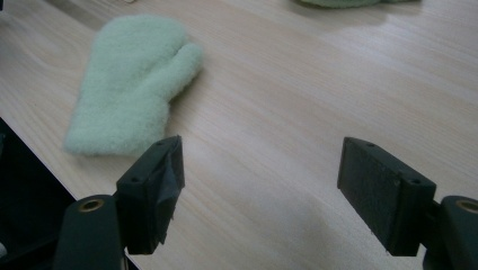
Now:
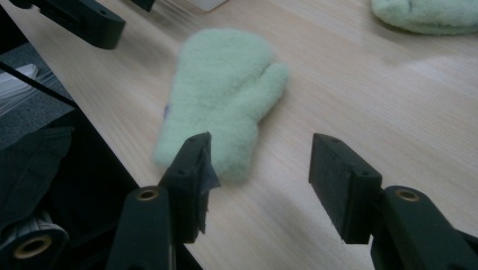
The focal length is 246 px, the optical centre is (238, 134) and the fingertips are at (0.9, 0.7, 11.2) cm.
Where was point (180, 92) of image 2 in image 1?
[92, 79]
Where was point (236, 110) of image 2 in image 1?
[144, 90]
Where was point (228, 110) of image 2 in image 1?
[137, 91]
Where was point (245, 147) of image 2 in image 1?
[153, 125]
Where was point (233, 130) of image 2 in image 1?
[141, 109]
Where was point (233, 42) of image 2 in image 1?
[145, 26]
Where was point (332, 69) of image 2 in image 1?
[248, 46]
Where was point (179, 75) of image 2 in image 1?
[92, 63]
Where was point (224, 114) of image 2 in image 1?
[133, 95]
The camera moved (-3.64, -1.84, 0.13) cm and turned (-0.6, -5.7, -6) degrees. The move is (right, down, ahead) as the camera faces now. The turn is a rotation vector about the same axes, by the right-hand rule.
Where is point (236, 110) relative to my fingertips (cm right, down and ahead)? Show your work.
Match in image 1: (144, 90)
Lens distortion: small
Without the rotation = (144, 90) rotated by (0.6, 5.7, 6) degrees = (176, 81)
Disparity in x = 176 - 236 = -60 px
Pixels from centre = 176 - 238 = -62 px
Depth = (focal length · move right - pixels from centre · move ahead) / disparity = (246 · (-3.64) - (-62) · 0.13) / (-60) = (-895.44 - (-8.06)) / (-60) = -887.38 / (-60) = 14.8 cm
Right of the camera = (x - centre x) · depth / focal length = (236 - 238) · 14.8 / 246 = -0.1 cm
Down from the camera = (y - centre y) · depth / focal length = (110 - 134) · 14.8 / 246 = -1.4 cm
Offset = (right, down, depth) - fingertips = (-0.1, -1.4, 14.8) - (0.9, 0.7, 11.2) = (-1.0, -2.1, 3.6) cm
Would closing now pinch that exact spot? no
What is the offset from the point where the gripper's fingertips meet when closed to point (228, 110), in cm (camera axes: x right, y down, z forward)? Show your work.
Match in image 1: (137, 91)
Lens distortion: small
Without the rotation = (137, 91) rotated by (0.6, 5.7, 6) degrees = (169, 81)
Disparity in x = 169 - 228 = -59 px
Pixels from centre = 169 - 238 = -69 px
Depth = (focal length · move right - pixels from centre · move ahead) / disparity = (246 · (-3.64) - (-69) · 0.13) / (-59) = (-895.44 - (-8.97)) / (-59) = -886.47 / (-59) = 15.0 cm
Right of the camera = (x - centre x) · depth / focal length = (228 - 238) · 15.0 / 246 = -0.6 cm
Down from the camera = (y - centre y) · depth / focal length = (110 - 134) · 15.0 / 246 = -1.5 cm
Offset = (right, down, depth) - fingertips = (-0.6, -1.5, 15.0) - (0.9, 0.7, 11.2) = (-1.5, -2.2, 3.8) cm
Would closing now pinch that exact spot? no
